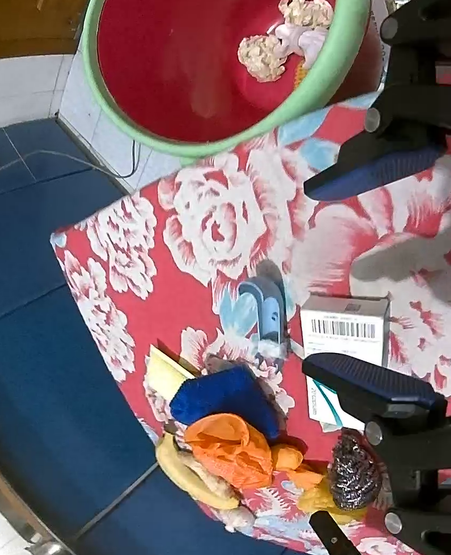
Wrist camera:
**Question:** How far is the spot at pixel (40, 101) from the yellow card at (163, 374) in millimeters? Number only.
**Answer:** 1270

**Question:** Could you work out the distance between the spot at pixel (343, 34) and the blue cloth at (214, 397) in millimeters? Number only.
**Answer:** 257

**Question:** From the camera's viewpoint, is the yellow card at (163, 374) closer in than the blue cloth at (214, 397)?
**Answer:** nope

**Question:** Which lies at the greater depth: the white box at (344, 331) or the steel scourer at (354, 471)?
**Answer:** steel scourer

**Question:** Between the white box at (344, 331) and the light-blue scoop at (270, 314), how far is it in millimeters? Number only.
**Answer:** 57

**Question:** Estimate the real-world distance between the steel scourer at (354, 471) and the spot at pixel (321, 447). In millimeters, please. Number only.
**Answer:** 51

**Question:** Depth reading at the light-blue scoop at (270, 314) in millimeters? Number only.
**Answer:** 214

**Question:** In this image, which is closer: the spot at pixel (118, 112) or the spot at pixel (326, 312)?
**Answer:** spot at pixel (326, 312)

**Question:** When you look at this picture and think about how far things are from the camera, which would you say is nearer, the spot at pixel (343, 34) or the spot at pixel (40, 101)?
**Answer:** spot at pixel (343, 34)

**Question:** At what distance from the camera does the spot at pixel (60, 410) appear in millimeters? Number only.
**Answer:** 572

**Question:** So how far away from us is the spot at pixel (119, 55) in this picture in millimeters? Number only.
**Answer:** 249

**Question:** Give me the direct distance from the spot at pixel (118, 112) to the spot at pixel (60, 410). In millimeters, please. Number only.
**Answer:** 583

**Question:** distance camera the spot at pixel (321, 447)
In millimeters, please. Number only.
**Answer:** 247

